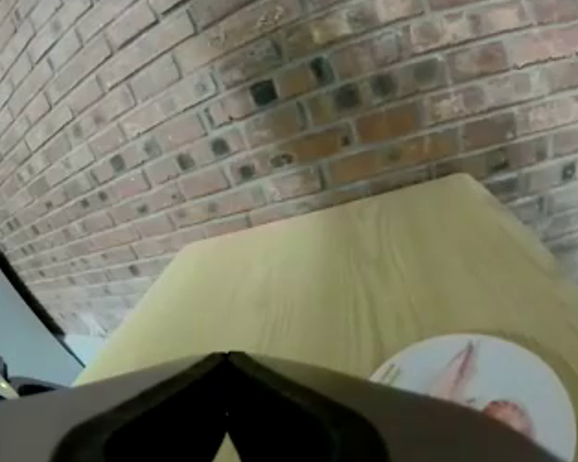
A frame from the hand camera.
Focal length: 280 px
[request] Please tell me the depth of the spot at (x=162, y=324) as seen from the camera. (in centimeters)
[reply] 38.6
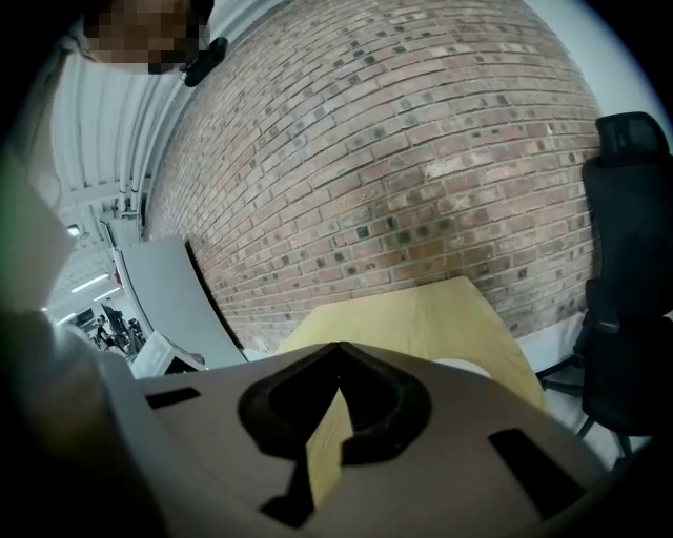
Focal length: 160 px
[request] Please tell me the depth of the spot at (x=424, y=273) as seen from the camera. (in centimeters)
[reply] 51.6
